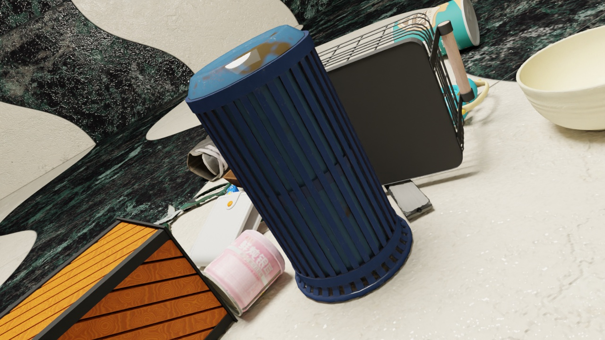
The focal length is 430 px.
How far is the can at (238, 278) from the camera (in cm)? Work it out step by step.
Edges: (219, 294), (273, 244)
Actual size ≈ 8.4 cm
Size in pixels = sqrt((273 - 219)^2 + (294 - 244)^2) = 74 px
Distance = focal length * actual size / size in pixels = 430 * 8.4 / 74 = 48.8 cm
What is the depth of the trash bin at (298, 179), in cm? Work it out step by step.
Edges: (238, 45), (366, 293)
Actual size ≈ 28.1 cm
Size in pixels = sqrt((366 - 238)^2 + (293 - 45)^2) = 279 px
Distance = focal length * actual size / size in pixels = 430 * 28.1 / 279 = 43.3 cm
